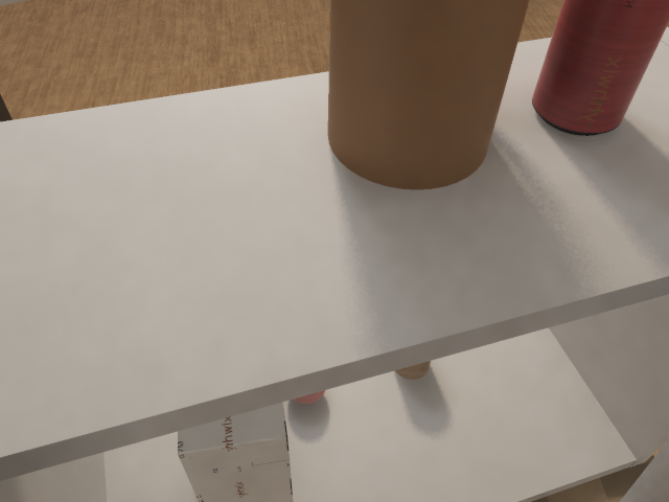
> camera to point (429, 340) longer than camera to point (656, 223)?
no
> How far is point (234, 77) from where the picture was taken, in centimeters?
264.2 centimeters
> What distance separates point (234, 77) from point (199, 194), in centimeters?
249.2 centimeters
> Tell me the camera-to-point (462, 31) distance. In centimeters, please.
23.9 centimeters
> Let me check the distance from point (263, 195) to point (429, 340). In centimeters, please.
11.5 centimeters
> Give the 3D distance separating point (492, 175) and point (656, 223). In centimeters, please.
8.4 centimeters
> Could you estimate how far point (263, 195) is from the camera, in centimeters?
29.9 centimeters
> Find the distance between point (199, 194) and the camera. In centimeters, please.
29.8 centimeters
